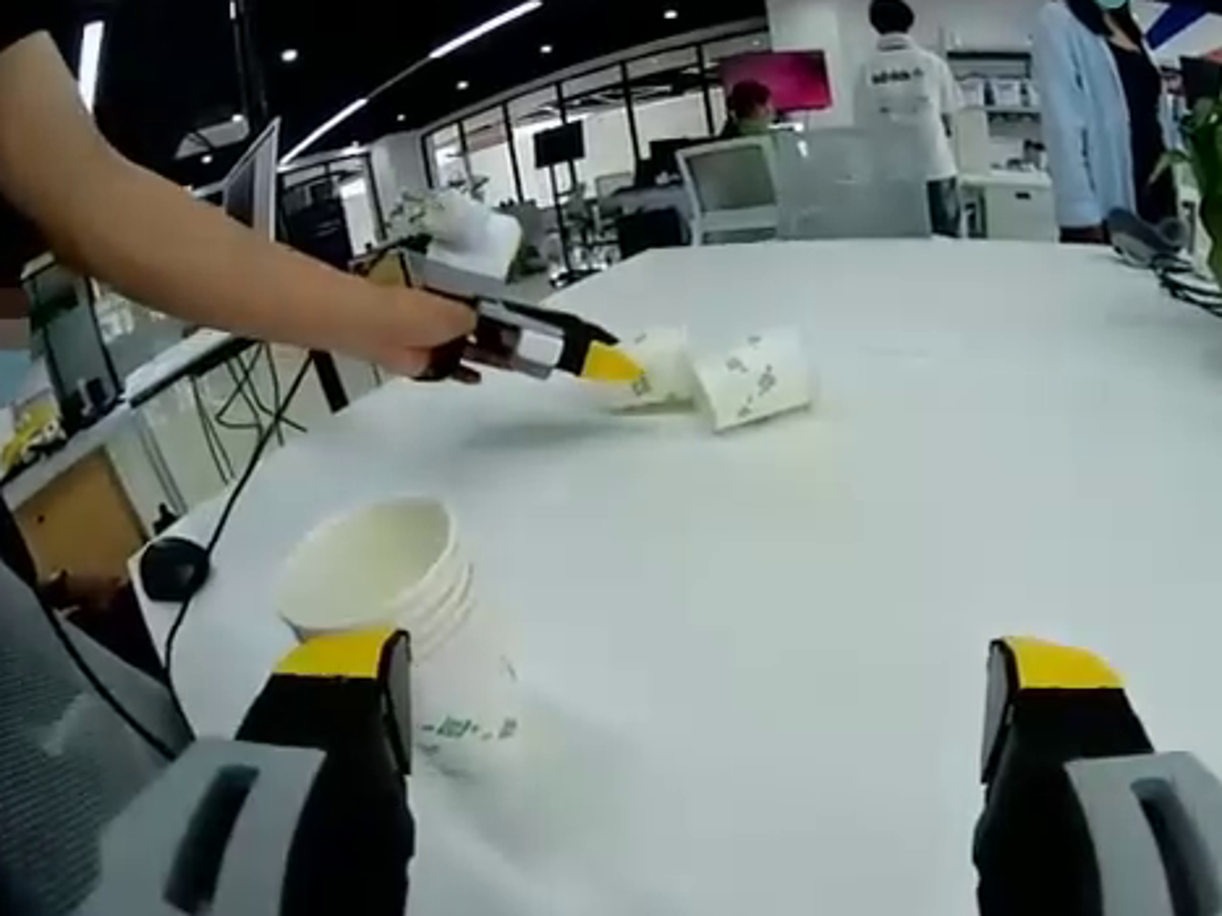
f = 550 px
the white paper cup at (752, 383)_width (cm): 5.7
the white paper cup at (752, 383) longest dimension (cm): 8.1
